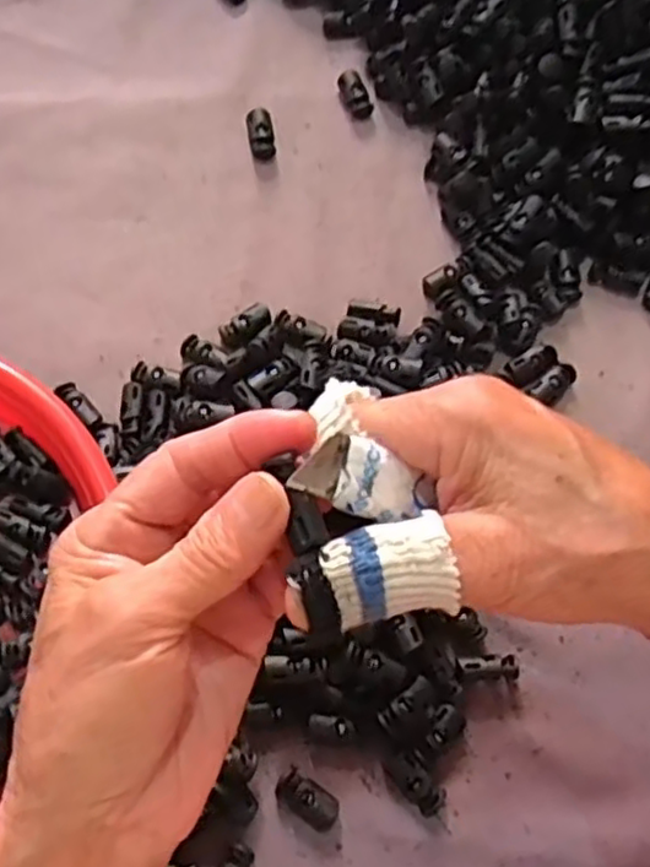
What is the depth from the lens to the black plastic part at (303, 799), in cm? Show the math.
Edges: (279, 778), (337, 822)
Actual span parallel to the image plane ≈ 3.1 cm
Apparent span = sqrt((337 - 279)^2 + (822 - 778)^2) = 73 px
Focal length ≈ 790 px
Depth = focal length * actual span / apparent span = 790 * 3.1 / 73 = 33.5 cm
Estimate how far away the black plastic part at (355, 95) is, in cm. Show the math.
Edges: (343, 71), (367, 120)
Actual span parallel to the image plane ≈ 3.1 cm
Apparent span = sqrt((367 - 343)^2 + (120 - 71)^2) = 55 px
Depth = focal length * actual span / apparent span = 790 * 3.1 / 55 = 44.5 cm
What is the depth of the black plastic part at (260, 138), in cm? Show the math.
Edges: (256, 107), (265, 163)
Actual span parallel to the image plane ≈ 3.1 cm
Apparent span = sqrt((265 - 256)^2 + (163 - 107)^2) = 57 px
Depth = focal length * actual span / apparent span = 790 * 3.1 / 57 = 43.0 cm
